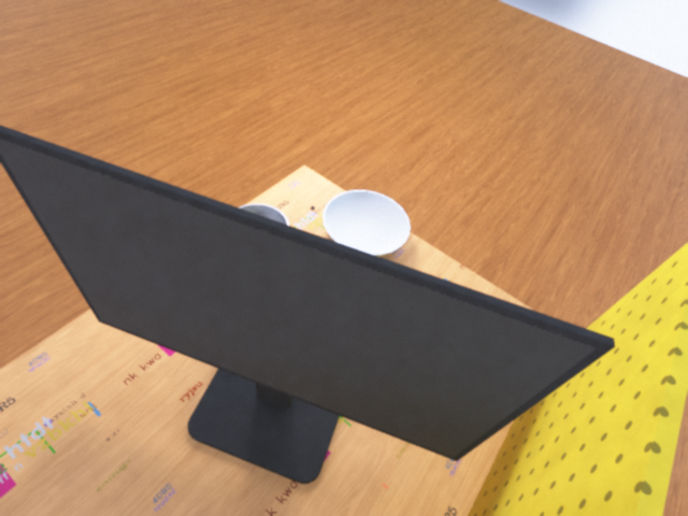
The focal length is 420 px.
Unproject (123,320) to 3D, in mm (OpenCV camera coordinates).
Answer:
(-317, 90, 605)

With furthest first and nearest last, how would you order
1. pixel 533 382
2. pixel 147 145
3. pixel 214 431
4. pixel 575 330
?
1. pixel 147 145
2. pixel 214 431
3. pixel 533 382
4. pixel 575 330

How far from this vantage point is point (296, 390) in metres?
0.586

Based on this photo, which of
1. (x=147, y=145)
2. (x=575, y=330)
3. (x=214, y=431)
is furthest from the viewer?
(x=147, y=145)

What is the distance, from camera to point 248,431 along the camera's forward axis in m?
0.659

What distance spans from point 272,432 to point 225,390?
0.105 metres

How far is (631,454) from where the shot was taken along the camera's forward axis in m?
0.426

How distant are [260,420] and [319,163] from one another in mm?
1876

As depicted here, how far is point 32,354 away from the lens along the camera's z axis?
69.7 centimetres

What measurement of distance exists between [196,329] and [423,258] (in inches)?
21.77

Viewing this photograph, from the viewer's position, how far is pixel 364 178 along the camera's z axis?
2.346 meters

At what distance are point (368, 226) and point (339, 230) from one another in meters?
0.073

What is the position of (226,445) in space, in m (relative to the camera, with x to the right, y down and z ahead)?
(-0.179, 0.285, 0.642)

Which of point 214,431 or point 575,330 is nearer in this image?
point 575,330

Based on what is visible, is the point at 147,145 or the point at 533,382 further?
the point at 147,145

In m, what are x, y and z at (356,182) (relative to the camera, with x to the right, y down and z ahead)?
(0.068, -0.417, 2.319)

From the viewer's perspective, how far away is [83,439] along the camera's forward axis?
629mm

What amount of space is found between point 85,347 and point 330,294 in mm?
551

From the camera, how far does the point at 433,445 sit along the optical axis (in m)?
0.570

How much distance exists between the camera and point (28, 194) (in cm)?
43.2

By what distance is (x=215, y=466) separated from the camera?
0.631m

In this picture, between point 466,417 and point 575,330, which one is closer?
point 575,330

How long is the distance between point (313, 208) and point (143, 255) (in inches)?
22.81
